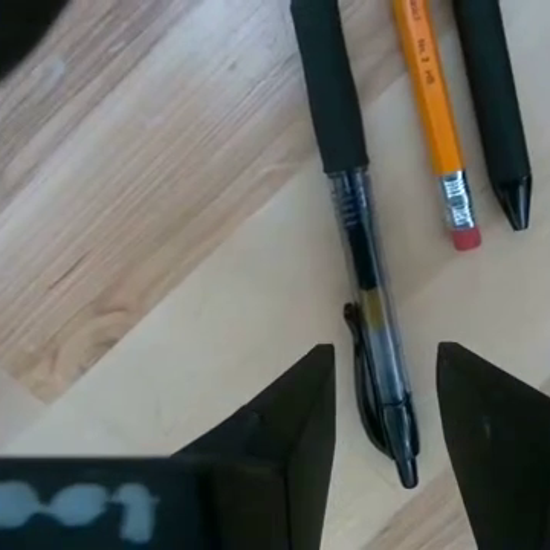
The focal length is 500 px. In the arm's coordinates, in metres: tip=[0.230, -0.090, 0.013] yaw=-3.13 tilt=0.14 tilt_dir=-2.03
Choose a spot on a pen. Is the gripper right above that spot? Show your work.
Pen: pixel (390, 427)
Going straight down, the gripper lands at: (382, 339)
Error right in the image ≈ 0.003 m
Error up in the image ≈ -0.025 m
Image right, in the arm's axes = (cos(yaw), sin(yaw)) = (cos(-3.13), sin(-3.13)) = (-1.000, -0.012)
Image up, in the arm's axes = (-sin(yaw), cos(yaw)) = (0.012, -1.000)
Move = error right · image right + error up · image up = 0.003 · (-1.000, -0.012) + (-0.025) · (0.012, -1.000) = (-0.003, 0.025) m
Target = tip + move = (0.230, -0.090) + (-0.003, 0.025) = (0.227, -0.065) m
Length of the move = √((-0.003)² + 0.025²) = 0.025 m
Lined up (within 0.02 m)? 0.025 ≥ 0.02, so no
